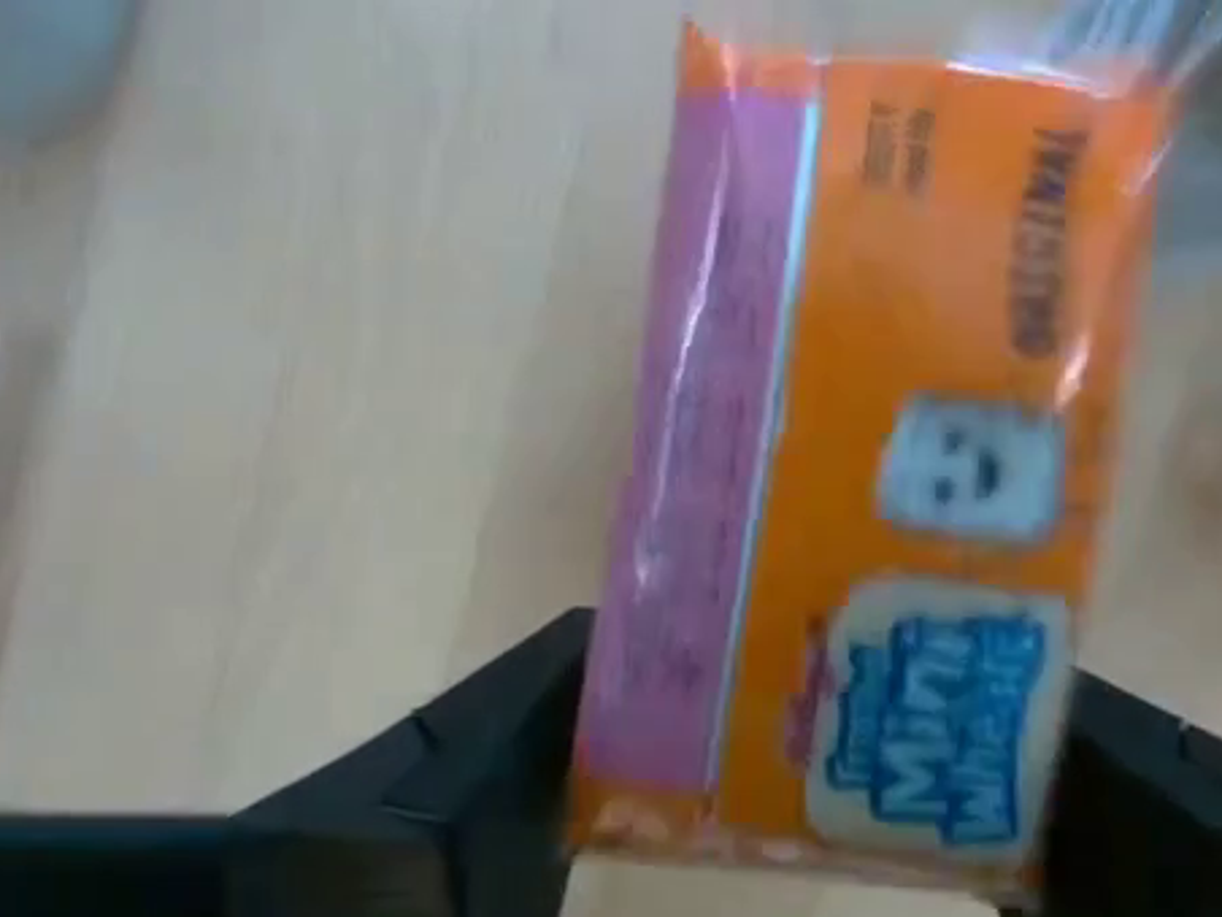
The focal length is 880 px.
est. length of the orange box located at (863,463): 0.06 m.
